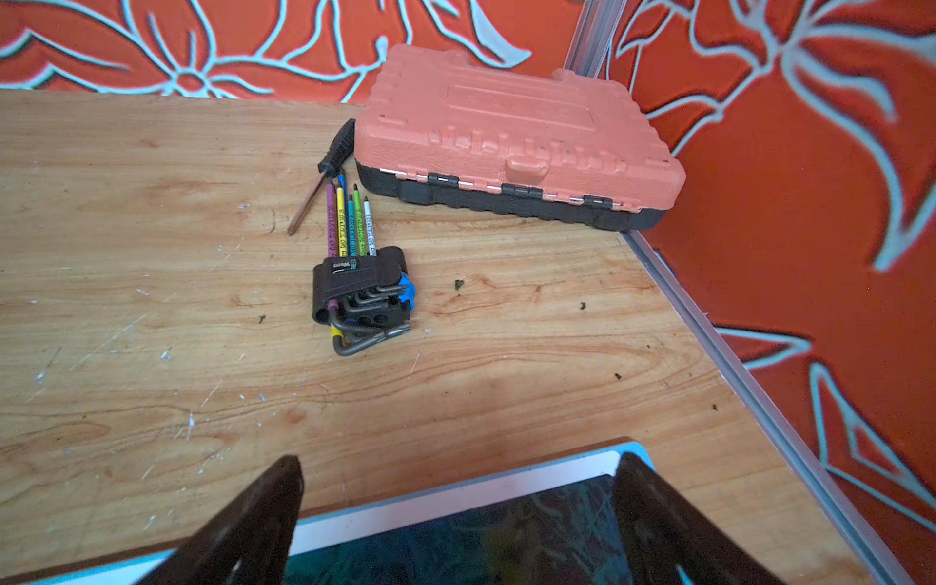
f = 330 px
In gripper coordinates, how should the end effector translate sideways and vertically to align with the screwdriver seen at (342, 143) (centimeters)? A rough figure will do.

Shift 11 cm to the left and 6 cm up.

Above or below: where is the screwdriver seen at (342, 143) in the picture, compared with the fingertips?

The screwdriver seen at (342, 143) appears above the fingertips in the picture.

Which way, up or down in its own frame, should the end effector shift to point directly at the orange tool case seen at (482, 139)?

Shift up.

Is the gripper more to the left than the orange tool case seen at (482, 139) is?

yes

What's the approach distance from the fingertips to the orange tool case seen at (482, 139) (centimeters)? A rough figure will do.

20 cm along the approach axis.

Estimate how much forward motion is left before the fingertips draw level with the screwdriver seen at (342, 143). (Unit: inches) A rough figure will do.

I'd say 10 in.

